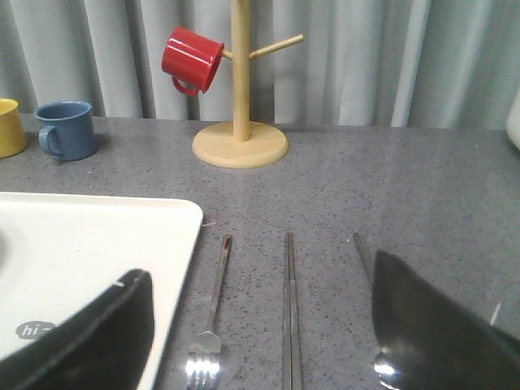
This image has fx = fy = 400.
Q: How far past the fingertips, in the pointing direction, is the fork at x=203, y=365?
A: Something like 14.1 cm.
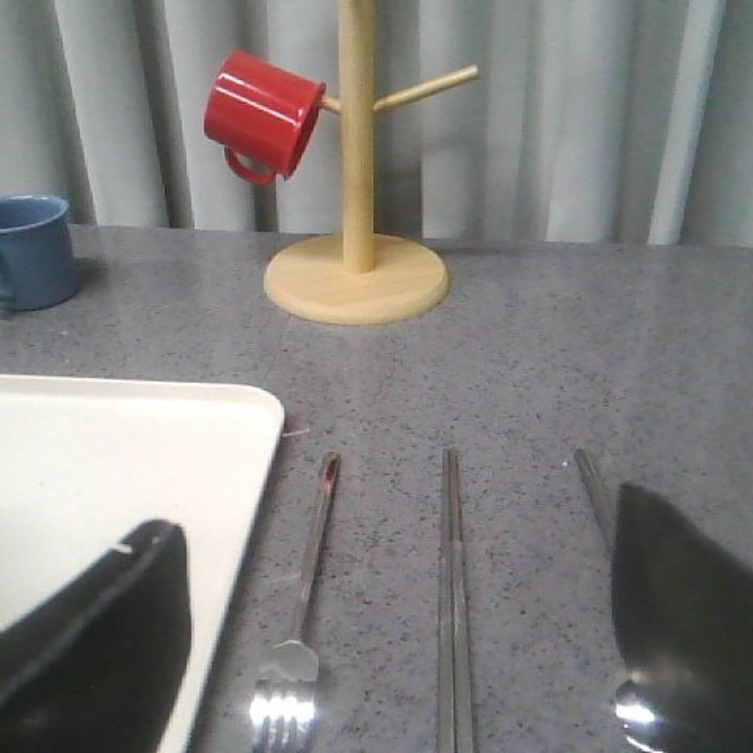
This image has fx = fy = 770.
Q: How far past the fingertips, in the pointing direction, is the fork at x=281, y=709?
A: Something like 13.8 cm.
